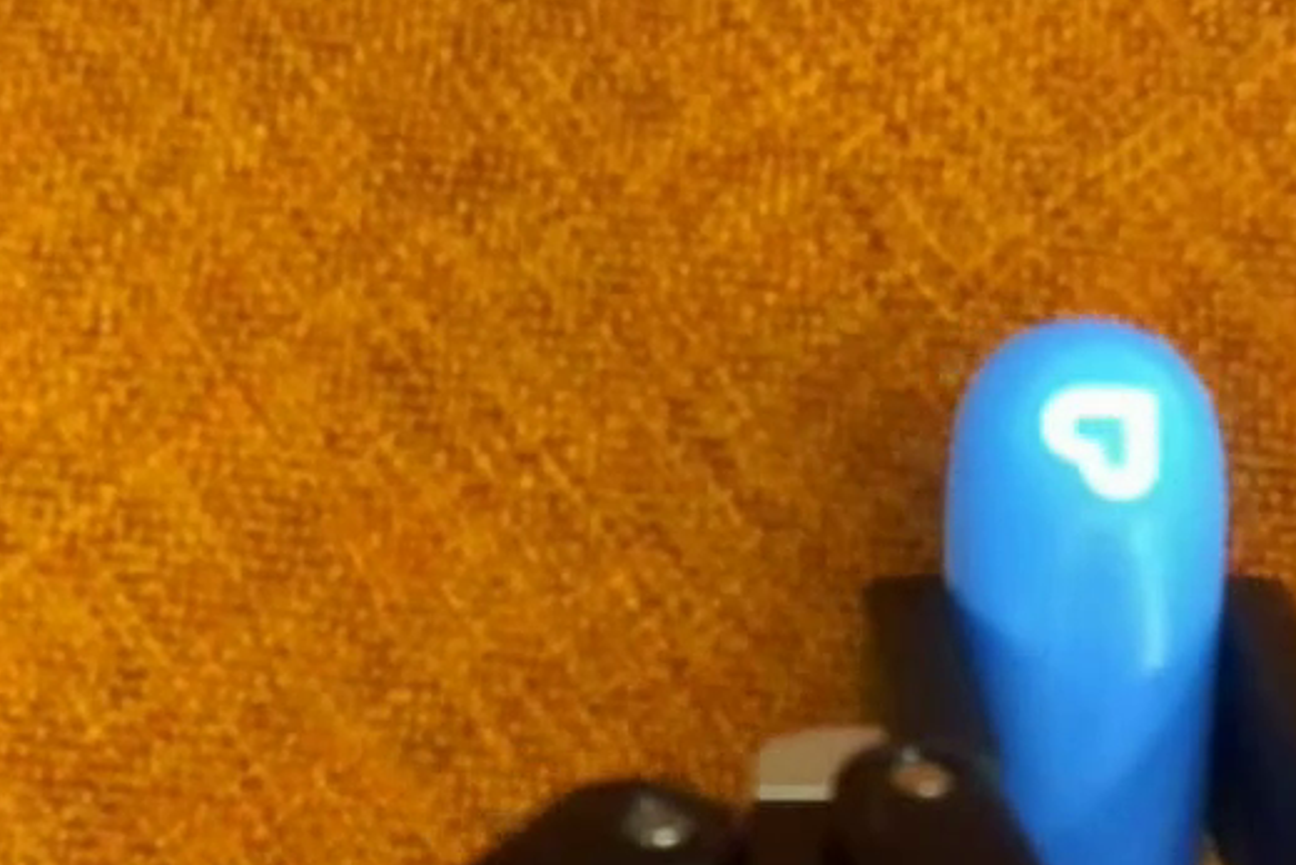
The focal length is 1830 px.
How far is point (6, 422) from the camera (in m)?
0.179
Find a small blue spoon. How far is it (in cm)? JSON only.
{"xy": [1085, 514], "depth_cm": 14.7}
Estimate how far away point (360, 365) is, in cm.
17.9
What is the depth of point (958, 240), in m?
0.180
